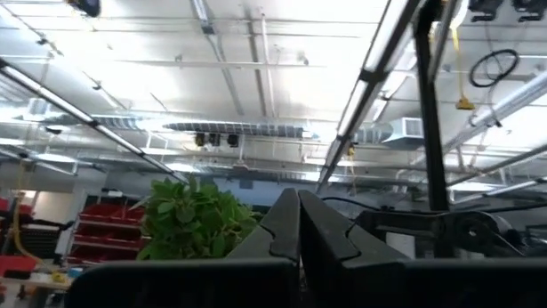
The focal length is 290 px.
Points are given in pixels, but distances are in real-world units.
- distance between point (x=319, y=130) and point (x=363, y=179): 1.35 m
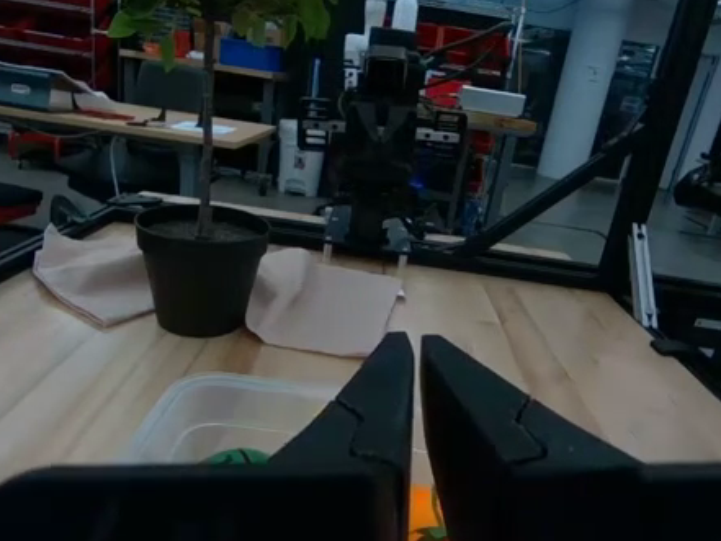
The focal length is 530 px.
- distance between point (x=28, y=177) and point (x=687, y=311): 3.86 m
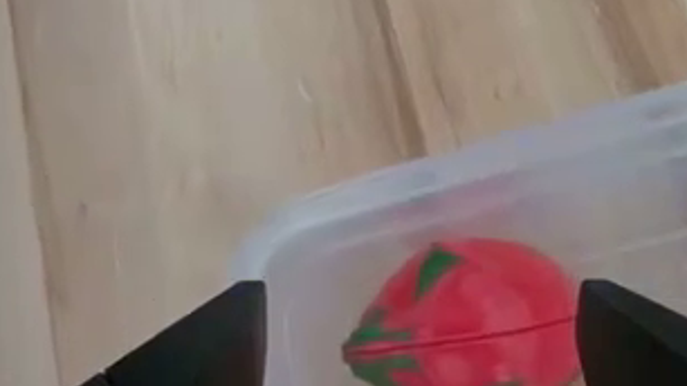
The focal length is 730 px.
- distance between point (x=569, y=254) and point (x=284, y=185): 0.09 m
